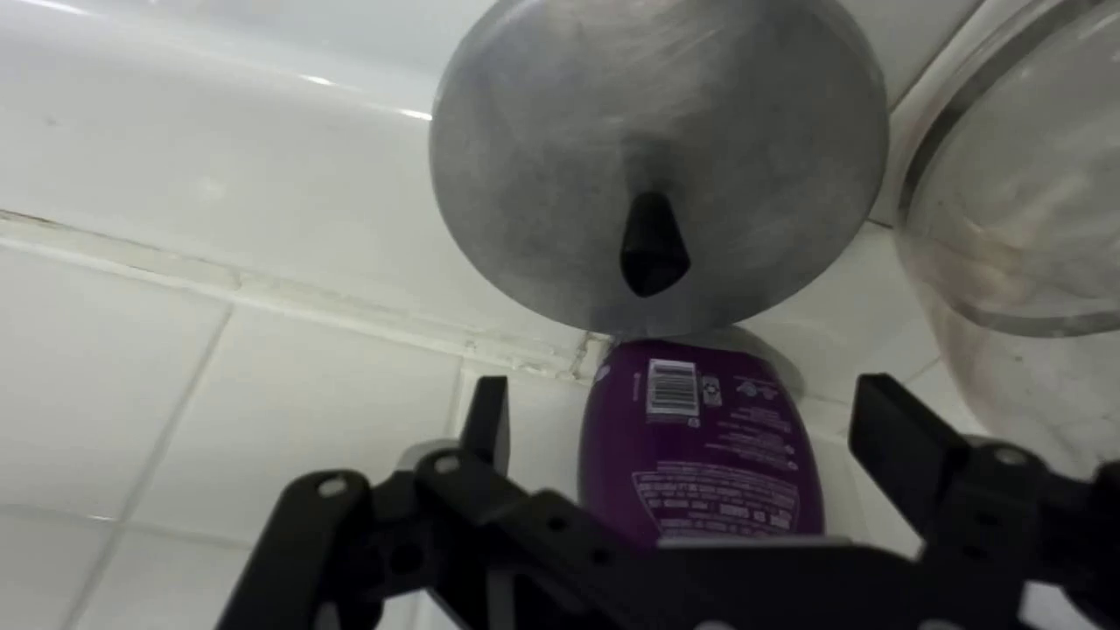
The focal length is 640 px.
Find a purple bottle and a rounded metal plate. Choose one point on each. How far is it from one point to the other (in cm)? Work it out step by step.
Purple bottle: pixel (697, 466), depth ≈ 25.1 cm
Rounded metal plate: pixel (705, 101), depth ≈ 19.6 cm
Gap across the image ≈ 12.5 cm
Depth gap = 25.1 - 19.6 = 5.5 cm
Total distance = √(gap across the image² + depth gap²) = √(12.5² + 5.5²) = 13.7 cm
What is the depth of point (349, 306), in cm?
31.5
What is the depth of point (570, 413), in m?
0.332
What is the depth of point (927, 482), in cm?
12.8
